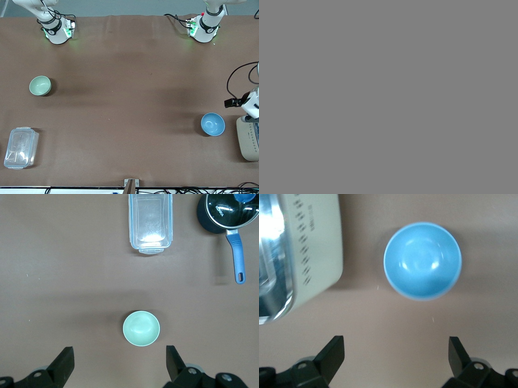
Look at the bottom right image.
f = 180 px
Input: the depth at the blue bowl at (422, 261)? Answer in a sentence.
Output: The distance between the camera and the blue bowl at (422, 261) comes out to 346 mm.
Input: The blue bowl at (422, 261) - up or down from the gripper's centerline in the wrist image? Answer in a sentence.
Output: The gripper, to aim squarely at the blue bowl at (422, 261), must move in the image up.
Input: How far left or right should I steer the arm to line up with the blue bowl at (422, 261)? Answer in a sentence.
Output: Measured sideways from the fingers, the position of the blue bowl at (422, 261) is 40 mm right.
